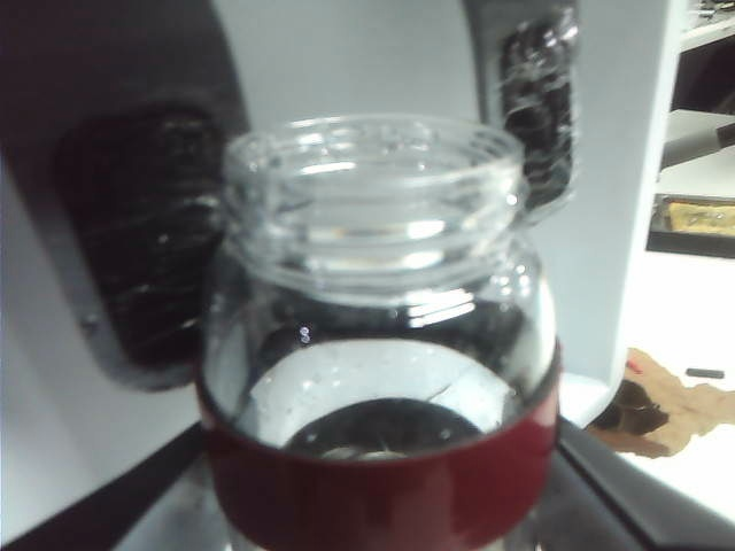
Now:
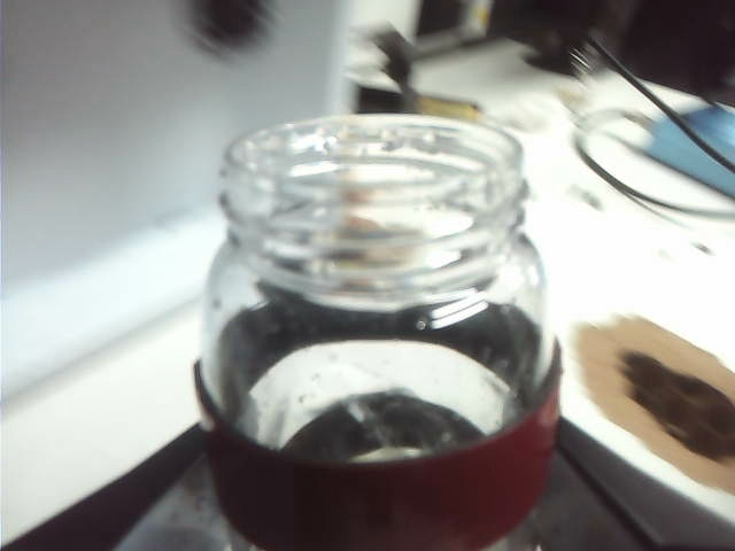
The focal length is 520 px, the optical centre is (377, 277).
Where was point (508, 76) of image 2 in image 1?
out of view
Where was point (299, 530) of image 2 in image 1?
on the gripper
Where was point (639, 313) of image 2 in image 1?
out of view
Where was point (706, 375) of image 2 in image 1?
out of view
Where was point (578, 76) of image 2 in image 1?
out of view
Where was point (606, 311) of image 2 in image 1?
out of view
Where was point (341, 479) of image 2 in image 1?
on the gripper
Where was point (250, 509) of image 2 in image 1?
on the gripper
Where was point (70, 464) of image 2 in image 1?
out of view
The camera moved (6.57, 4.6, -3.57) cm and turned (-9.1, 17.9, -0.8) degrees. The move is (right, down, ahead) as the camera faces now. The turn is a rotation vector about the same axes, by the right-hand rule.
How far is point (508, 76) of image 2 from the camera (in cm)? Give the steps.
In image 1: out of view, so can't triangulate
Estimated depth ~ 61.9 cm
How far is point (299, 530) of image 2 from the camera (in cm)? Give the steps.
In image 1: it moves with the camera, so can't triangulate
Estimated depth ~ 7.4 cm
